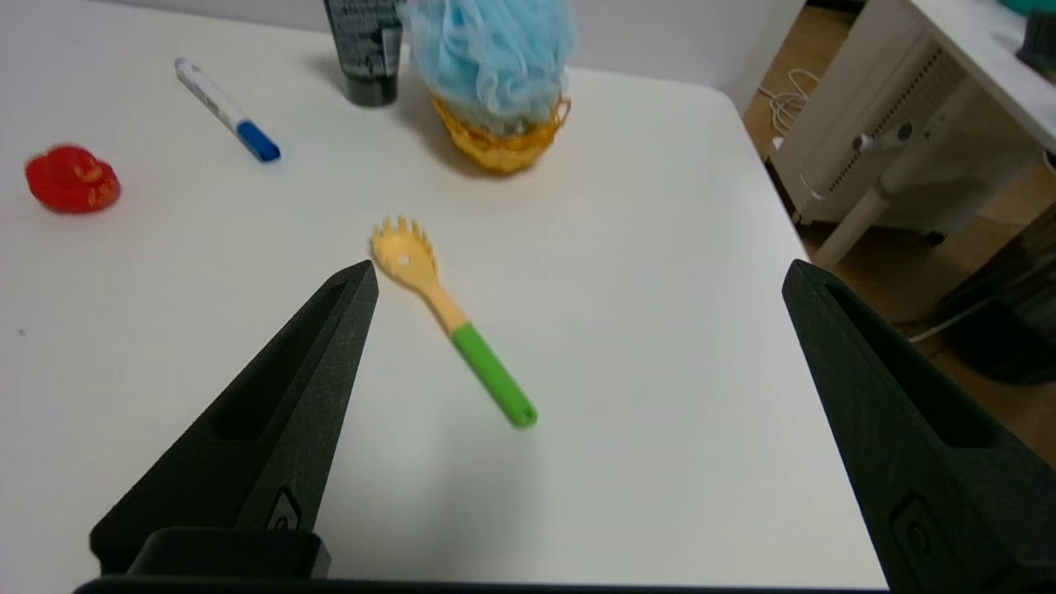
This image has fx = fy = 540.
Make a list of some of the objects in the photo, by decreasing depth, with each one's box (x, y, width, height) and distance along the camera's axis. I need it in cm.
1. blue marker: [175, 58, 105, 105]; 45.3 cm
2. black tube: [324, 0, 78, 107]; 43.8 cm
3. yellow wicker basket: [433, 96, 138, 78]; 43.0 cm
4. white desk: [0, 0, 884, 592]; 39.0 cm
5. red rubber duck: [26, 144, 94, 69]; 34.0 cm

